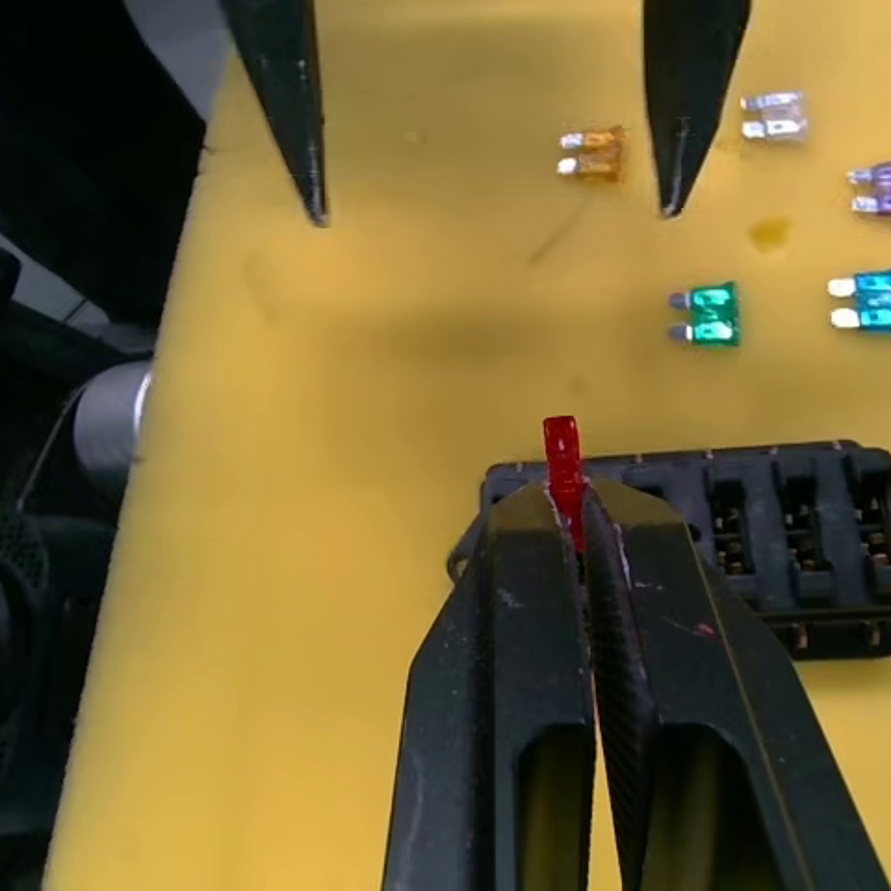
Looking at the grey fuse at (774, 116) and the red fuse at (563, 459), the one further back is the grey fuse.
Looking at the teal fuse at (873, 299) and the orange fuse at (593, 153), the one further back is the orange fuse.
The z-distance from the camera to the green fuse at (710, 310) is 19.7 cm.
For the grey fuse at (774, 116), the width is 1.9 cm.
